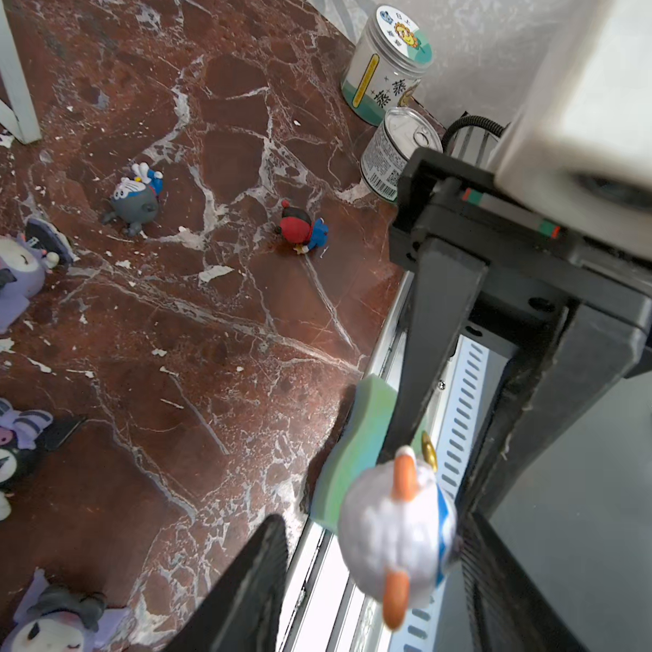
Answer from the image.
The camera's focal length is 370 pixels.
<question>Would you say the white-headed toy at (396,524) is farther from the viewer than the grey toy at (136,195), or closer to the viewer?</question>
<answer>closer</answer>
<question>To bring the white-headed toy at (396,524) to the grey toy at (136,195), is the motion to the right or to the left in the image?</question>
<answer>left</answer>
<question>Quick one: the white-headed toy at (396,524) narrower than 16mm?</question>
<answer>Nope.</answer>
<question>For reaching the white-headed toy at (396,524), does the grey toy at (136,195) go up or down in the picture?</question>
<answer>down</answer>
